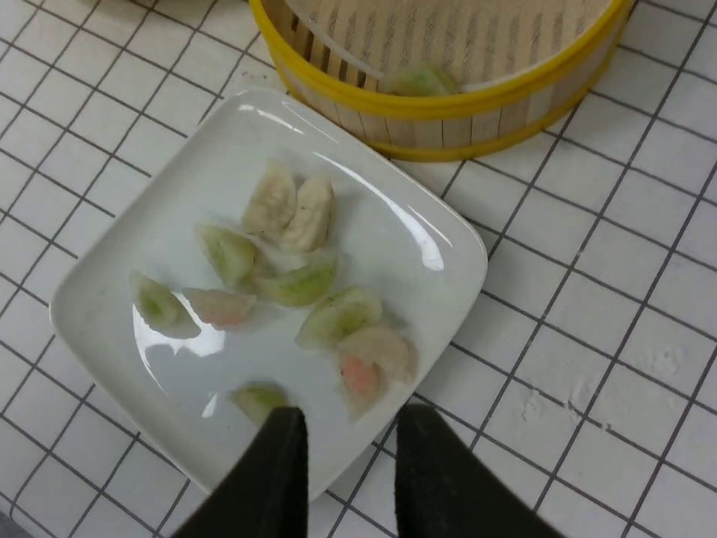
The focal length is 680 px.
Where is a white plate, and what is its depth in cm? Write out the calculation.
Position in the image: (410, 245)
Edges: (148, 435), (393, 165)
Size in pixels = √((393 - 148)² + (435 - 165)²) = 365 px
Real size ≈ 24.3 cm
Distance = focal length × real size / size in pixels = 680 × 24.3 / 365 = 45.3 cm
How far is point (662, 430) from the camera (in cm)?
40.1
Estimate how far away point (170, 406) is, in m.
0.46
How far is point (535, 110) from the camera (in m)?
0.44
